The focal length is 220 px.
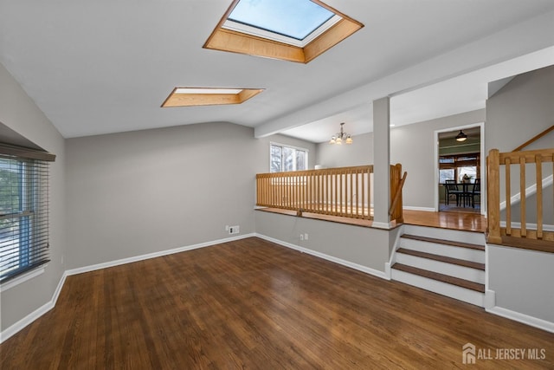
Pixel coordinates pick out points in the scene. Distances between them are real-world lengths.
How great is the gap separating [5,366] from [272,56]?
3521 millimetres

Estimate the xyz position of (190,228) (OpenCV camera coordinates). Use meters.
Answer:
(-1.86, 0.93, 4.69)

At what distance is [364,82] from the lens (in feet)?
10.8

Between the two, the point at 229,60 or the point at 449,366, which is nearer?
the point at 449,366

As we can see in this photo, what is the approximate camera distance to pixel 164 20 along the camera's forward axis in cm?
148

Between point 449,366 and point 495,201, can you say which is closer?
point 449,366

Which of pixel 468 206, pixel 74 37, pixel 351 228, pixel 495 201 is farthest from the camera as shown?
pixel 468 206

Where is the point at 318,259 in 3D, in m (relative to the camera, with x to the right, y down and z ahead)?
(0.75, 1.34, 3.94)

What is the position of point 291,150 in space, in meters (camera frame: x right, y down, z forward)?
(0.47, -1.15, 7.25)

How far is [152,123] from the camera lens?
3885 millimetres

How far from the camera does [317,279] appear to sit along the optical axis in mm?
3137

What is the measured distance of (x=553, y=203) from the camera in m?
3.14

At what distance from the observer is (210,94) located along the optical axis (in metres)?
3.62

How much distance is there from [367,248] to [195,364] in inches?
104

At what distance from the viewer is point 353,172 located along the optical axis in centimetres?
373

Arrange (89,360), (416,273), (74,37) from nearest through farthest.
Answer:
(74,37) < (89,360) < (416,273)

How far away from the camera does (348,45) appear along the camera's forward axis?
2287 millimetres

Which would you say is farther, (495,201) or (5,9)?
(495,201)

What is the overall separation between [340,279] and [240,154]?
12.2 feet

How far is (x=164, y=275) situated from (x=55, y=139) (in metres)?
2.39

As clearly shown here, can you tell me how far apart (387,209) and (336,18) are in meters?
2.47

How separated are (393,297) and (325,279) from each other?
2.83 feet

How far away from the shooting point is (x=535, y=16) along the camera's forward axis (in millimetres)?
2014
